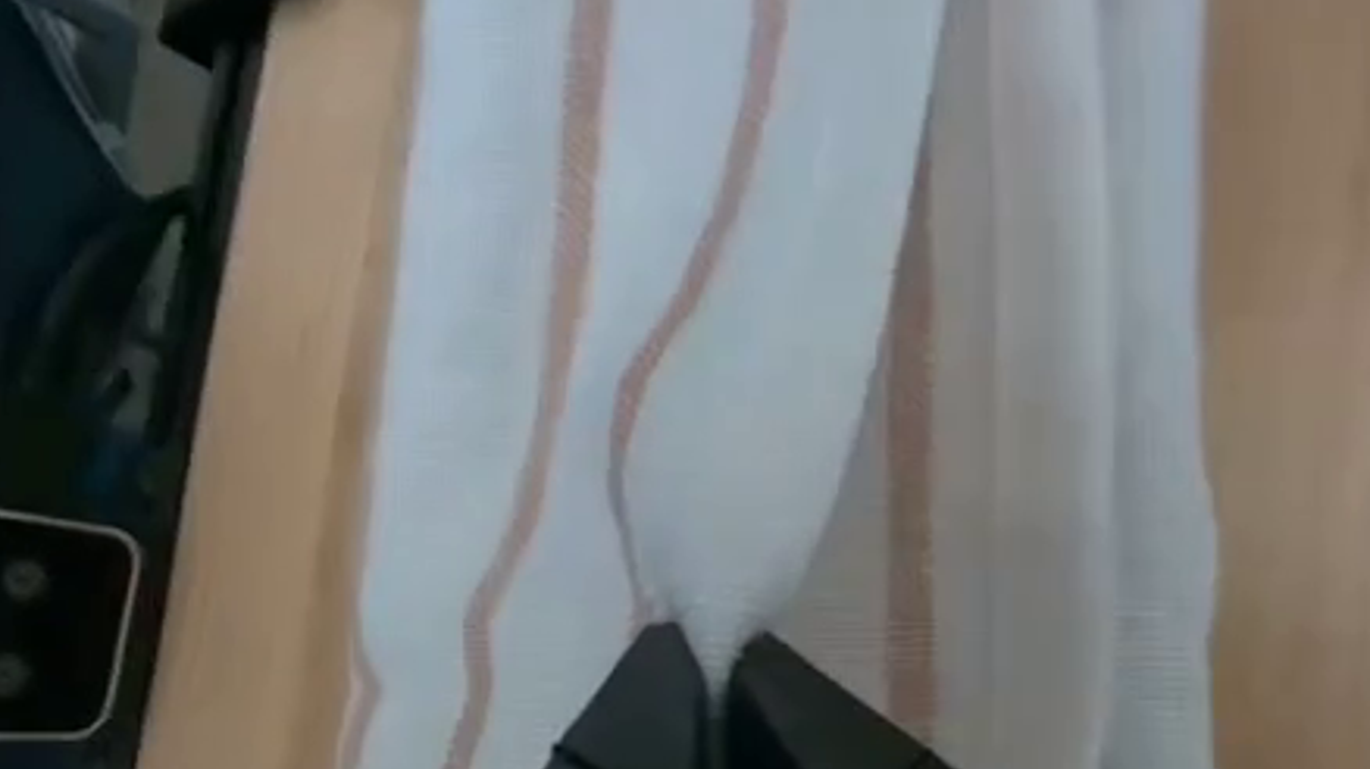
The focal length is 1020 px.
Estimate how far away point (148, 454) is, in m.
0.223
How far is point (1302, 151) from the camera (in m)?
0.120
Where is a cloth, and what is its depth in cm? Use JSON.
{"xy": [789, 367], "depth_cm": 14.2}
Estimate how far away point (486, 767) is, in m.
0.160
